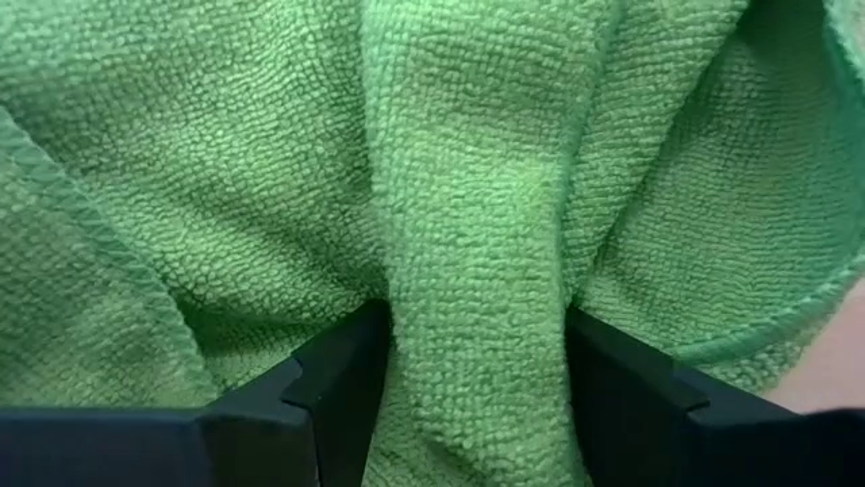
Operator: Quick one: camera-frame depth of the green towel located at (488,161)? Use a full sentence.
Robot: From the viewpoint of this photo, the green towel located at (488,161) is 3.2in away.
